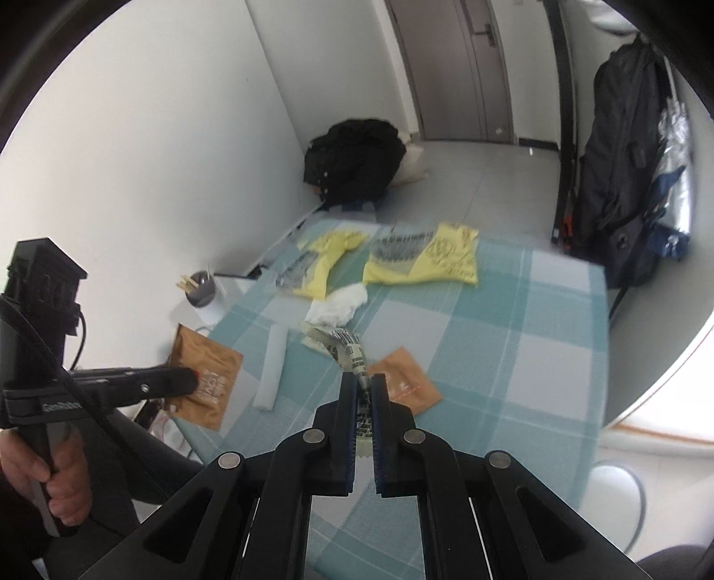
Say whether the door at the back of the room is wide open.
No, it's closed.
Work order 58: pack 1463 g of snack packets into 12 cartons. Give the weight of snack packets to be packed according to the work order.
The work order calls for 1463 g of snack packets.
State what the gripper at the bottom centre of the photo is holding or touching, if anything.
It is holding a crumpled, printed strip-like wrapper between its tips.
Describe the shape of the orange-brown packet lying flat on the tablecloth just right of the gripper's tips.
It is roughly square and flat.
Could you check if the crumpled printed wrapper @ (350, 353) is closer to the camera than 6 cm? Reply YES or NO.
NO
